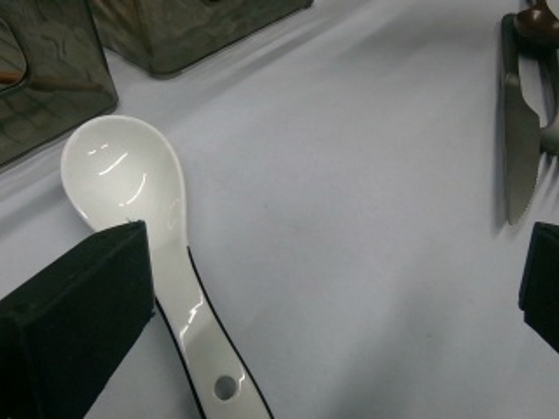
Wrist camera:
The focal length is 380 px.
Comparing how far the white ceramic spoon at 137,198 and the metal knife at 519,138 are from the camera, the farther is the metal knife.
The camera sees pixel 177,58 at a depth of 8.4 inches.
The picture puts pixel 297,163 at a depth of 7.1 inches.
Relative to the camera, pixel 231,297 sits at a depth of 5.4 inches.
